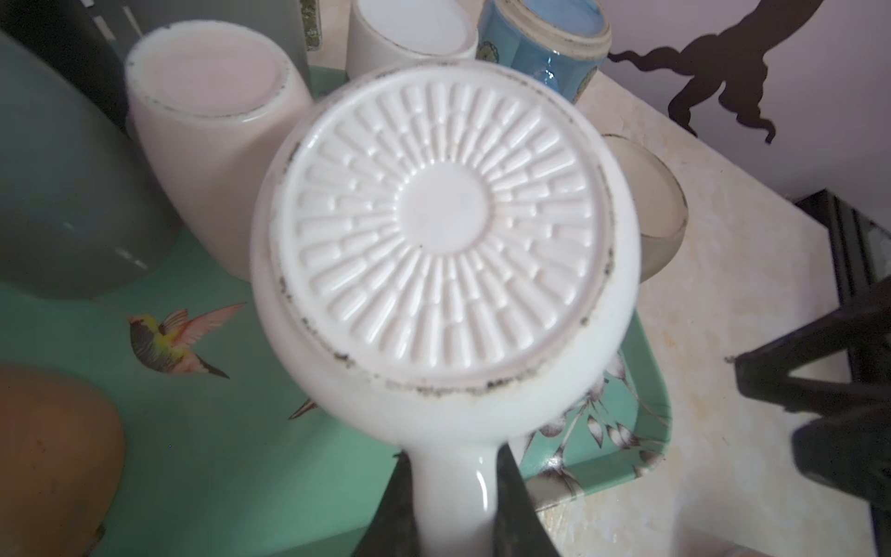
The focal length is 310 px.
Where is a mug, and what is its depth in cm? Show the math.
Location: (447, 236)
Endpoints: (343, 421), (546, 88)
Size in the image = √((546 − 343)² + (421 − 88)²) = 390 px
True size ≈ 8.6 cm
Distance = focal length × true size / size in the image = 310 × 8.6 / 390 = 6.8 cm
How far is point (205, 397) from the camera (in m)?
0.159
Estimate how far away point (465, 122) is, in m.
0.078
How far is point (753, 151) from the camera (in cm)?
44.5
